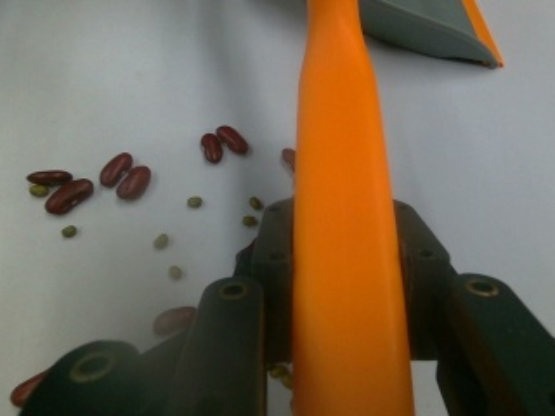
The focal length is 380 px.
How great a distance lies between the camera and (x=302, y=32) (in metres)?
0.211

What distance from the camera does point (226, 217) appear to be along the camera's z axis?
0.495ft

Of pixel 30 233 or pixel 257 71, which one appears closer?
pixel 30 233

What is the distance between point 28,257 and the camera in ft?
0.447

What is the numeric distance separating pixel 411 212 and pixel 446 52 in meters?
0.155

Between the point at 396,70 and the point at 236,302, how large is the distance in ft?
0.592

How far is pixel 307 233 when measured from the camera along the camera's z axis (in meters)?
0.081

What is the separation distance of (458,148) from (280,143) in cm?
8.9

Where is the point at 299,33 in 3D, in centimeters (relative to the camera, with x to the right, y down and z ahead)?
(1.2, -9.8, 21.0)

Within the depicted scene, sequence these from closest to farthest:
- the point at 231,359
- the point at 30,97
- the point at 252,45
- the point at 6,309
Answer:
the point at 231,359 < the point at 6,309 < the point at 30,97 < the point at 252,45

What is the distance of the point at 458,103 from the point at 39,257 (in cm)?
20.5

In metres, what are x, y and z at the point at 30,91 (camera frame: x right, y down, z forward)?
(-0.108, -0.051, 0.172)

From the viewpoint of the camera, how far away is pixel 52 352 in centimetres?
12.3

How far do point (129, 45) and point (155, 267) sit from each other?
119 mm

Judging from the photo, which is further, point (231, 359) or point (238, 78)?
point (238, 78)

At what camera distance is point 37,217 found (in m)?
0.144

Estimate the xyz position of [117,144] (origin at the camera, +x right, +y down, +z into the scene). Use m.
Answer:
(-0.067, -0.027, 0.163)

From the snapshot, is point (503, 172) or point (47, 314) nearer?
point (47, 314)

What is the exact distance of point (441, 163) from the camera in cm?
17.5

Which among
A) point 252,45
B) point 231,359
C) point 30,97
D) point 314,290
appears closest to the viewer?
point 231,359

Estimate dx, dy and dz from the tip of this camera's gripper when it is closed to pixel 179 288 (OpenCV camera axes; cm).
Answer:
(-5.1, 2.2, 2.4)

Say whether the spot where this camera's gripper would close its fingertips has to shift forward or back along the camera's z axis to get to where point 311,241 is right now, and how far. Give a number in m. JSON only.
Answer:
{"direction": "back", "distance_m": 0.032}

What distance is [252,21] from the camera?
211mm

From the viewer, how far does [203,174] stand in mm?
159

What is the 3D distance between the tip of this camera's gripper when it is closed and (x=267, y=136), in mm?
75

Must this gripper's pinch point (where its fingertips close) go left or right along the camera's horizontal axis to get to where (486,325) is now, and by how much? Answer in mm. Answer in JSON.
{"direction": "right", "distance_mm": 17}
